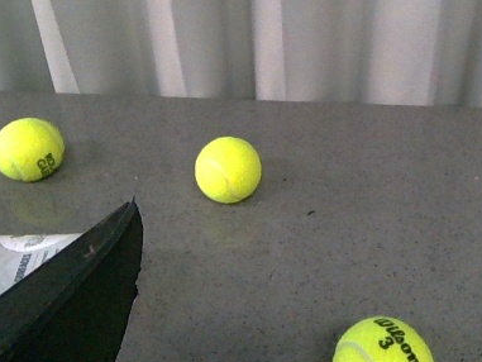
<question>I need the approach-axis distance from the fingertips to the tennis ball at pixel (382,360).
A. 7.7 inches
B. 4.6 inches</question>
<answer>B. 4.6 inches</answer>
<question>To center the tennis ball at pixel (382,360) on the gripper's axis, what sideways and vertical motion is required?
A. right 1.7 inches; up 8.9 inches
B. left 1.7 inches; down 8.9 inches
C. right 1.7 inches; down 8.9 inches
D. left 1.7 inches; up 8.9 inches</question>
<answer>C. right 1.7 inches; down 8.9 inches</answer>
